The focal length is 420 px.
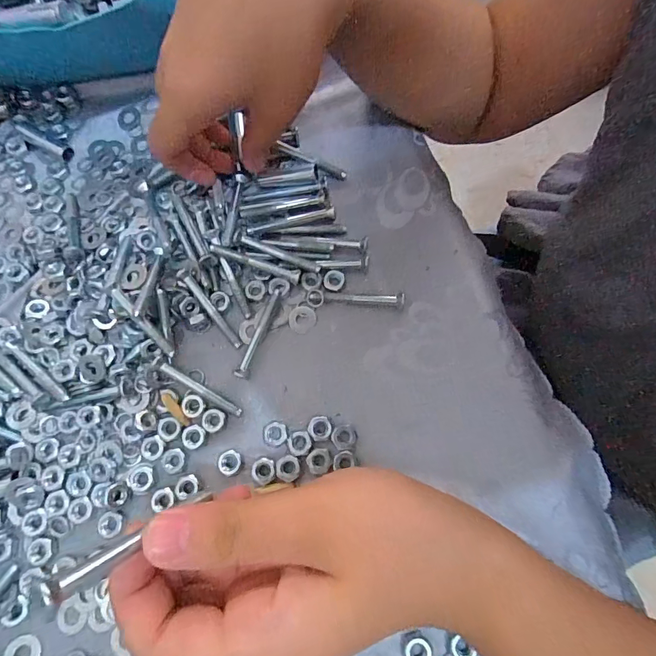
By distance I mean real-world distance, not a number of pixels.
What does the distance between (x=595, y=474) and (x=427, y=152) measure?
0.229m

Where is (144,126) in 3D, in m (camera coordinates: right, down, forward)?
(-0.129, -0.142, 0.294)

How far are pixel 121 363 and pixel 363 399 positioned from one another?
0.464 ft

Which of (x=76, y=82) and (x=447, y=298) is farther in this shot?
(x=76, y=82)

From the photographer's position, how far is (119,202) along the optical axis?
0.901 ft

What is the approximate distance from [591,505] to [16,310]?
35.2cm

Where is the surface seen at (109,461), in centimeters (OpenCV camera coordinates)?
(-12.0, 7.4, 22.9)

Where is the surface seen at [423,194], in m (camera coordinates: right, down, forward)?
(0.064, -0.090, 0.279)

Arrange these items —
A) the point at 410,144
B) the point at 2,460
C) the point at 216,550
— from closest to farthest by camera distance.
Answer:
1. the point at 216,550
2. the point at 2,460
3. the point at 410,144

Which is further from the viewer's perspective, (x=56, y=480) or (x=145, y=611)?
(x=56, y=480)

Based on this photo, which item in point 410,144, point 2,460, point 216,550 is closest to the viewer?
point 216,550

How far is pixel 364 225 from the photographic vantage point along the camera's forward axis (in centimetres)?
26.8

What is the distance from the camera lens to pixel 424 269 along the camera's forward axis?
259mm

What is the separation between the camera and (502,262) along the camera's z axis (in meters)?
0.415

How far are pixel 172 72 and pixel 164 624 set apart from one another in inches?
8.67

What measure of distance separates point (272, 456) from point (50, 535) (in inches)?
4.84

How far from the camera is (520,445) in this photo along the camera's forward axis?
9.10 inches

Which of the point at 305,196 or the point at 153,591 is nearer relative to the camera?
the point at 153,591

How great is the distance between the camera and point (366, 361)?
0.813 ft

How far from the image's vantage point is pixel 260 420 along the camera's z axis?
23.5cm

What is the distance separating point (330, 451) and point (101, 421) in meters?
0.131

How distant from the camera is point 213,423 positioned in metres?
0.235

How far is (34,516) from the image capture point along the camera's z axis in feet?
0.725
